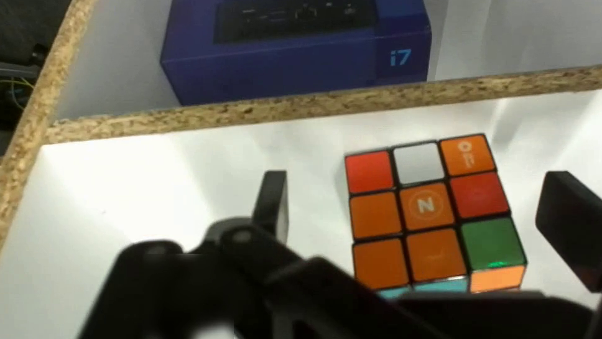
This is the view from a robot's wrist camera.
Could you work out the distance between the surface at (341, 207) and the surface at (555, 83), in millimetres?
Estimated: 102 millimeters.
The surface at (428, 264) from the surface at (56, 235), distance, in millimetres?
148 millimeters
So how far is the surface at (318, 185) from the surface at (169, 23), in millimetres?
Estimated: 192 millimeters.
